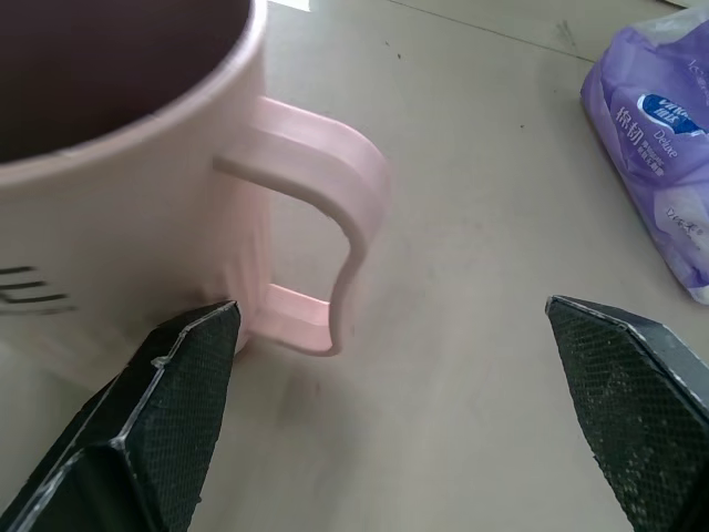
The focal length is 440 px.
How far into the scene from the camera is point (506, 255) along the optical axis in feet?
0.535

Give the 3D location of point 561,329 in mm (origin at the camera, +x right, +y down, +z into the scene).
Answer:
(46, 14, 94)

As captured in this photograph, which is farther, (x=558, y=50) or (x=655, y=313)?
(x=558, y=50)

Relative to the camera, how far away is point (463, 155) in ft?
0.619

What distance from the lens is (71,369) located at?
0.097 m

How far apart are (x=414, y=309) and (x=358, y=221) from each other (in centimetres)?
7.3

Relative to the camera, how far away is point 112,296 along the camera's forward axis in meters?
0.077

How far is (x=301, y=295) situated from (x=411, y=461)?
5.8 cm

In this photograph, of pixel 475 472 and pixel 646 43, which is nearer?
pixel 475 472

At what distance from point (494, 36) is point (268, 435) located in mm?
238

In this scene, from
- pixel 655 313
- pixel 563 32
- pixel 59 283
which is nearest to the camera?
pixel 59 283

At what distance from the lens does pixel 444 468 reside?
120 mm

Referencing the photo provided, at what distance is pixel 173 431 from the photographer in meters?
0.066

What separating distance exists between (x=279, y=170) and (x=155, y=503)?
5.3 centimetres

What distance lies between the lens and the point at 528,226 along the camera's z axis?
17.2 cm

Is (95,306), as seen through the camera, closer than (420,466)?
Yes

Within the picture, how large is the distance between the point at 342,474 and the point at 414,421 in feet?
0.082

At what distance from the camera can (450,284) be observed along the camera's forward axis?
0.500ft

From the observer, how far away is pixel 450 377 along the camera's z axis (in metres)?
0.134

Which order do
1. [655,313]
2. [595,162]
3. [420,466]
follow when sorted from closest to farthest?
[420,466], [655,313], [595,162]

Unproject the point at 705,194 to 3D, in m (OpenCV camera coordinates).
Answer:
(0.137, -0.028, 0.166)

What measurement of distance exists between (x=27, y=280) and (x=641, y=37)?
25.3cm

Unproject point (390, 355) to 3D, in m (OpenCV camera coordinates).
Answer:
(0.013, 0.028, 0.135)
